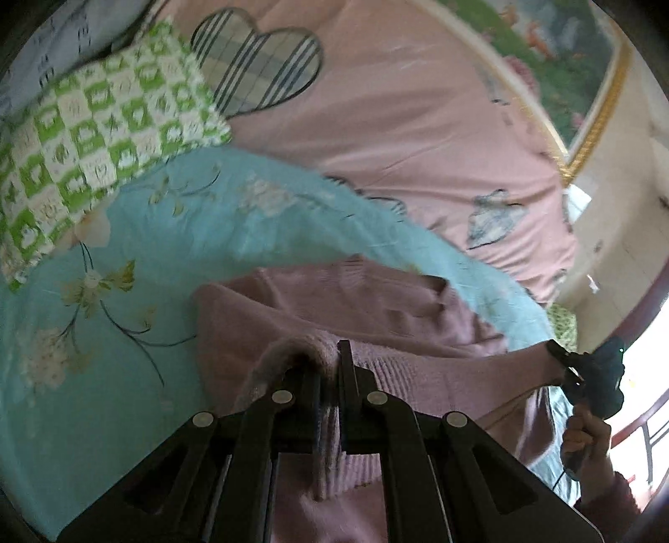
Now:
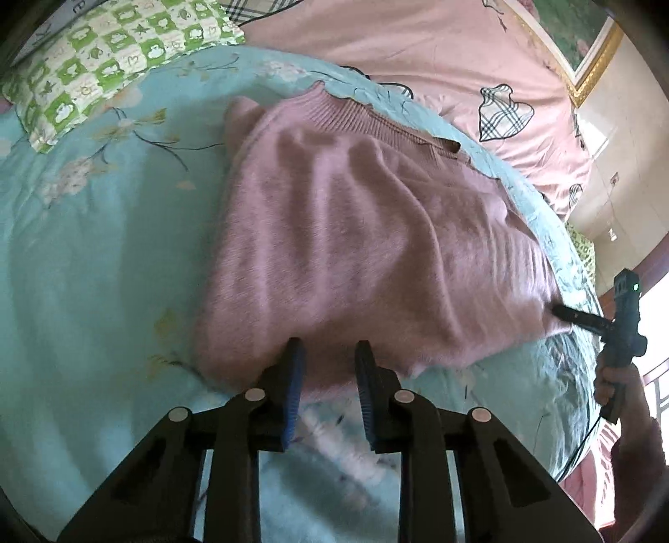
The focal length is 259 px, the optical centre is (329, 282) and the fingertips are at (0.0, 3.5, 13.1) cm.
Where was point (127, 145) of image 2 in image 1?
[96, 326]
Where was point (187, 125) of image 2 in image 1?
[158, 299]
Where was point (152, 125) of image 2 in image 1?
[120, 292]
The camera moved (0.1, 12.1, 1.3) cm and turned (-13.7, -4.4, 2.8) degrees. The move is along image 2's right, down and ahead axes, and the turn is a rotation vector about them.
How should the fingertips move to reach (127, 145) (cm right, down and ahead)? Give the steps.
Match in image 1: (96, 326)
Lens distortion: too large to triangulate
Depth by eye ≈ 14.1 cm
Right of the camera ≈ -16.6 cm
Down from the camera ≈ -11.3 cm
From the fingertips = (right, down, depth) − fingertips = (-16.6, -11.3, 14.1) − (0.0, 3.5, 13.1) = (-16.6, -14.8, 1.0) cm
Would closing now pinch that exact spot? no
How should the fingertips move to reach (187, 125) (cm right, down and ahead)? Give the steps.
Match in image 1: (158, 299)
Lens distortion: too large to triangulate
Depth by eye ≈ 17.7 cm
Right of the camera ≈ -12.9 cm
Down from the camera ≈ -14.2 cm
From the fingertips = (right, down, depth) − fingertips = (-12.9, -14.2, 17.7) − (0.0, 3.5, 13.1) = (-12.9, -17.7, 4.6) cm
Would closing now pinch that exact spot? no
